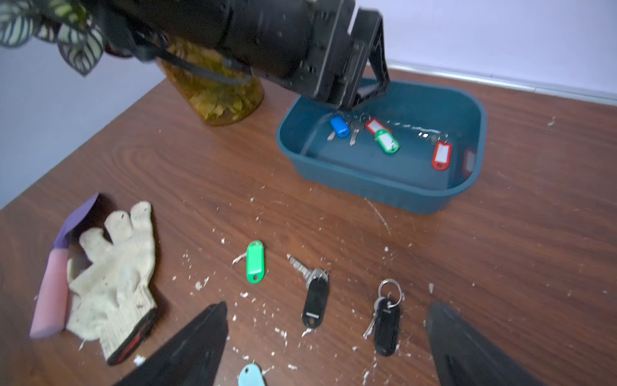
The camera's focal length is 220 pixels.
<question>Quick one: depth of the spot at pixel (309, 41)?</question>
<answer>Around 17.3 centimeters.</answer>
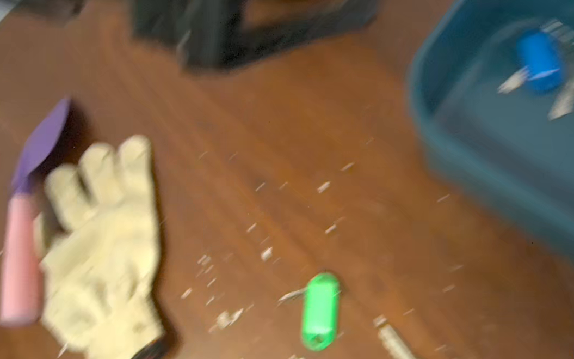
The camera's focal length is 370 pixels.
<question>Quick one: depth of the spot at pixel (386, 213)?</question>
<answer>Around 27.8 centimeters.</answer>
